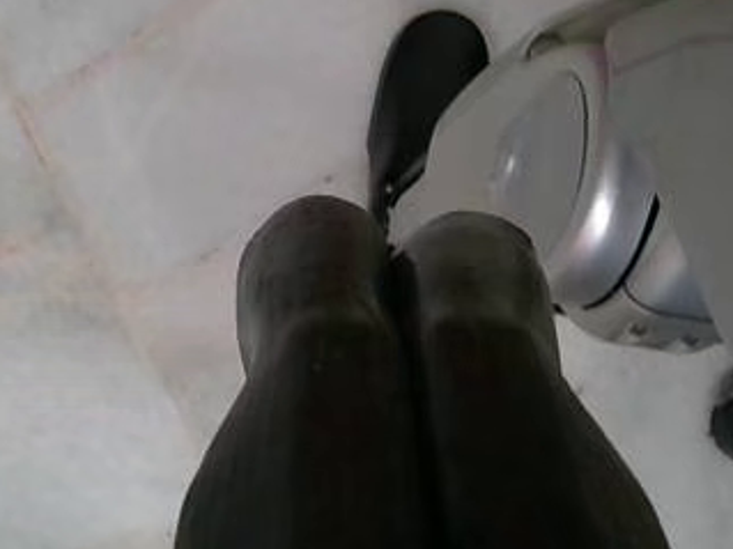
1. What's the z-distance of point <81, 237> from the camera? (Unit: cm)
61.6
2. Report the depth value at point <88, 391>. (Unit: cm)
63.7
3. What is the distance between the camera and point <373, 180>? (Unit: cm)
59.0
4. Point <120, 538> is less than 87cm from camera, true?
Yep.
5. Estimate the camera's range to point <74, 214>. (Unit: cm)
61.3
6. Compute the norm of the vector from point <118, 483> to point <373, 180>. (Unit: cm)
27.7
